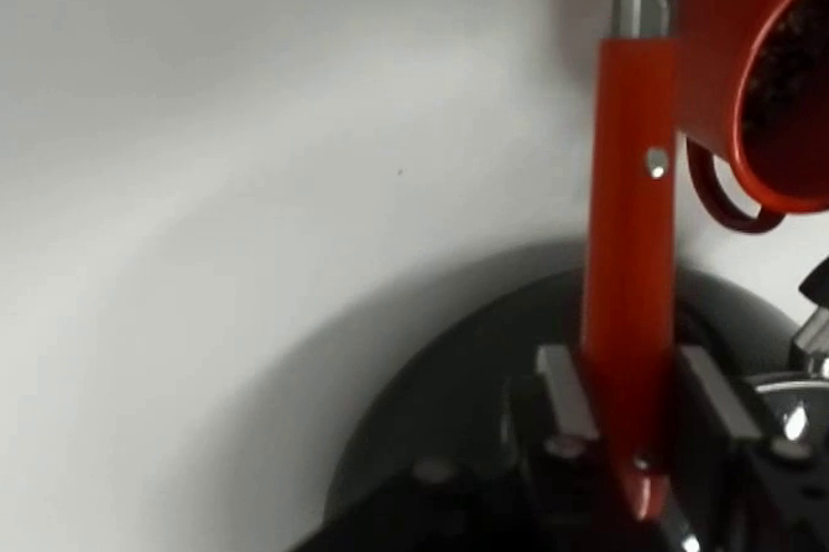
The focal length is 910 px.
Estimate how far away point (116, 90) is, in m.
0.281
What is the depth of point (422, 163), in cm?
33.1
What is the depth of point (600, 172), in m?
0.160
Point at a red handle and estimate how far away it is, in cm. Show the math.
Pixel: (626, 334)
Edge pixels: (586, 276), (674, 279)
Apparent size = sqrt((674 - 586)^2 + (279 - 276)^2) = 88 px
Real size: about 1.5 cm
Distance from the camera = focal length * real size / apparent size = 910 * 1.5 / 88 = 15.5 cm
